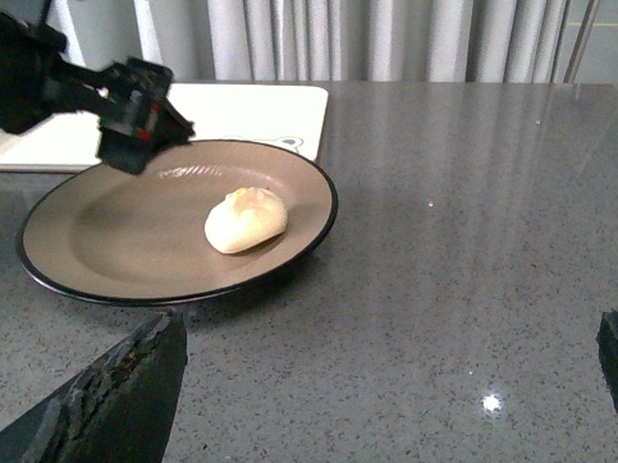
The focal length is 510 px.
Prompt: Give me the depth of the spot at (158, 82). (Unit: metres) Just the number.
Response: 0.336

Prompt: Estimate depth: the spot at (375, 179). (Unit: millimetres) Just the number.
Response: 507

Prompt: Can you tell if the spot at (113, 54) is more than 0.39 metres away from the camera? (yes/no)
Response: Yes.

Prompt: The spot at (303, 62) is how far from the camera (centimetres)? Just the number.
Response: 78.8

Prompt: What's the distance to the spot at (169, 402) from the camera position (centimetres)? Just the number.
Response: 9.5

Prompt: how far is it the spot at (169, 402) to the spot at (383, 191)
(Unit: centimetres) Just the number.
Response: 40.9

